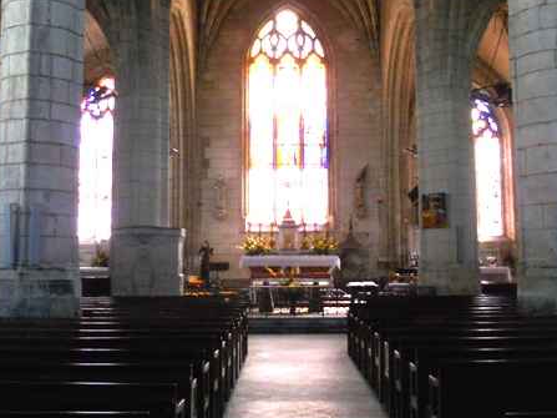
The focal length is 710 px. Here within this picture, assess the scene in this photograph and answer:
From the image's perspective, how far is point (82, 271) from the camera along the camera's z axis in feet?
69.3

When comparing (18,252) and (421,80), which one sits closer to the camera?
(18,252)

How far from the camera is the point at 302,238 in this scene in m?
27.5

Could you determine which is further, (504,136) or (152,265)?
(504,136)

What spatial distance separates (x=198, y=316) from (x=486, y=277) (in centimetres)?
1803

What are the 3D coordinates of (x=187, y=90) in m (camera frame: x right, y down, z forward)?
(-3.51, -4.57, 27.32)

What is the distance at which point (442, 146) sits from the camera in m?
17.0

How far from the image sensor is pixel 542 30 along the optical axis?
34.7 feet

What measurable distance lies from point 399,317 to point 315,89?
2108 cm

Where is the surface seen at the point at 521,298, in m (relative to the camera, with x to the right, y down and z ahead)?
(3.54, 1.30, 10.50)

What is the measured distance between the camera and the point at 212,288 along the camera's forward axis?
22046 mm

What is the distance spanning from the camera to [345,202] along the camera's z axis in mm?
27953

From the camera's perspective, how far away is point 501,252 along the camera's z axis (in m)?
30.6

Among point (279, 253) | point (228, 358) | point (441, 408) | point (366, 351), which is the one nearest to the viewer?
point (441, 408)

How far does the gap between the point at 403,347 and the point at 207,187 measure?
22323mm

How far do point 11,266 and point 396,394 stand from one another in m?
5.47

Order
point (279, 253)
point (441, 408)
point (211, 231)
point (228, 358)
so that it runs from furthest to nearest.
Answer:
point (211, 231) > point (279, 253) > point (228, 358) > point (441, 408)

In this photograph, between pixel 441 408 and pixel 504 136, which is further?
pixel 504 136

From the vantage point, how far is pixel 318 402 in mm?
7880

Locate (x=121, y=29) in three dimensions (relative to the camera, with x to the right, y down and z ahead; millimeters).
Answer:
(-3770, -4308, 16932)

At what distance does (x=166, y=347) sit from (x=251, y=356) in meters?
6.52

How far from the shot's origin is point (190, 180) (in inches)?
1088

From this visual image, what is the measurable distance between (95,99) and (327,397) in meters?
22.7
